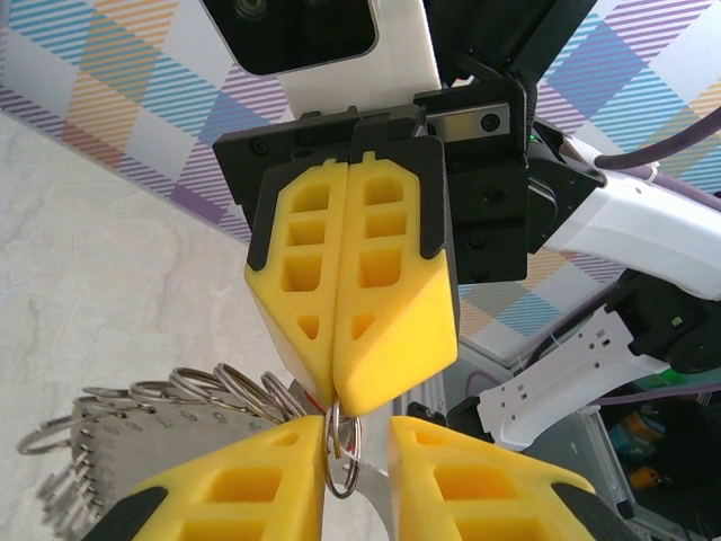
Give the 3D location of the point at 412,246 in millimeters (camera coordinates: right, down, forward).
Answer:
(13, -6, 101)

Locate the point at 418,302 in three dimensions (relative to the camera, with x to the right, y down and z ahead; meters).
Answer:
(0.014, 0.007, 0.095)

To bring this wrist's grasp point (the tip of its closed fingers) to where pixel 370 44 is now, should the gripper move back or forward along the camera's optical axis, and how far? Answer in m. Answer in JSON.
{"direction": "forward", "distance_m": 0.028}

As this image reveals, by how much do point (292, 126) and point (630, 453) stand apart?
309.7 centimetres

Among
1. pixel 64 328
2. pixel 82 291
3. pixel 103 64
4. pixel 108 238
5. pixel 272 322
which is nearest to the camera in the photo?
pixel 272 322

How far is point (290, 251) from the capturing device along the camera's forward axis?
10.9 cm

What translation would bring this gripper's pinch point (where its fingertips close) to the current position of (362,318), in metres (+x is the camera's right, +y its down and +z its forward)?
(0.001, -0.025, 0.003)

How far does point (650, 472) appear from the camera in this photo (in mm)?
2429

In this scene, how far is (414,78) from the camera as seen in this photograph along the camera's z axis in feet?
0.470

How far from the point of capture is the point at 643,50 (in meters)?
0.549

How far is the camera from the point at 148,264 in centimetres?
55.7

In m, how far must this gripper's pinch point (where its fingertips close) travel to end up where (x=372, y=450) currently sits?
0.523

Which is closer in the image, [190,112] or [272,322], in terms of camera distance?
[272,322]

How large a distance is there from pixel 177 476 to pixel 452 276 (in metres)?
0.071

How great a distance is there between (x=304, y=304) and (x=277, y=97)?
0.581m

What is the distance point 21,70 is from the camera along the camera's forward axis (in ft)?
2.000

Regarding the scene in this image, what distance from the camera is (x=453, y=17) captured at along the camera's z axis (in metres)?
0.179

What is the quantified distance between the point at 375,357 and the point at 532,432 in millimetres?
476

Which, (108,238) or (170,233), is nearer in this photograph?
(108,238)

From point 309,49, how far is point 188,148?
61.3 centimetres

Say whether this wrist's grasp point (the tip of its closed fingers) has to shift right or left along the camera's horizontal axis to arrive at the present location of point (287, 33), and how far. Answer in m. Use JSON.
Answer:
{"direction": "left", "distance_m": 0.019}

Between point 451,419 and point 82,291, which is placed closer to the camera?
point 82,291

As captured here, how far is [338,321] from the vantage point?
9.6 cm

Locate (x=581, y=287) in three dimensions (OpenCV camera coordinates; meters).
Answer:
(0.410, 0.029, 0.792)

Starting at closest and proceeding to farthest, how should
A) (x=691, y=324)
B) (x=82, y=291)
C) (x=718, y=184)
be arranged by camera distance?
(x=691, y=324)
(x=82, y=291)
(x=718, y=184)

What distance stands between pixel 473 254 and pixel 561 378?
1.219 feet

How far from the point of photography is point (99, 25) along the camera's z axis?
0.569 metres
